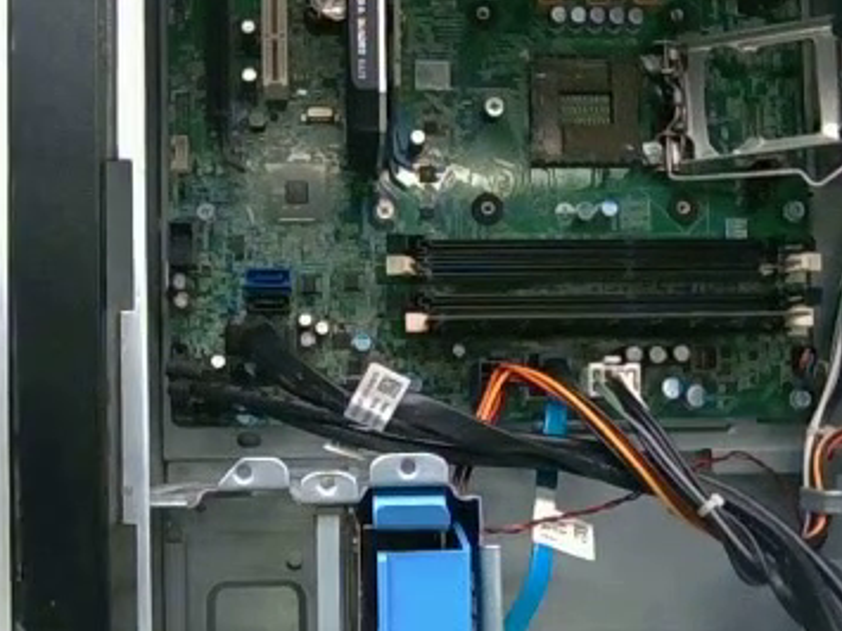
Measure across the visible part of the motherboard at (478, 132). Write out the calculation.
True span ≈ 24.3 cm
Opposite edges: (167, 132), (836, 132)
Span in pixels = 836 − 167 = 669 px
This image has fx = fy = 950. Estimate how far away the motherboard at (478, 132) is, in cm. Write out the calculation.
Distance from the camera = focal length × true span / span in pixels = 950 × 24.3 / 669 = 34.5 cm
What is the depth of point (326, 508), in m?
0.211
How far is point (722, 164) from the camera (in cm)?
35.2
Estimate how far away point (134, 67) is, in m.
0.199
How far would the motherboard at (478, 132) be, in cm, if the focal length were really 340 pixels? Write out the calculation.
Distance from the camera = focal length × true span / span in pixels = 340 × 24.3 / 669 = 12.3 cm
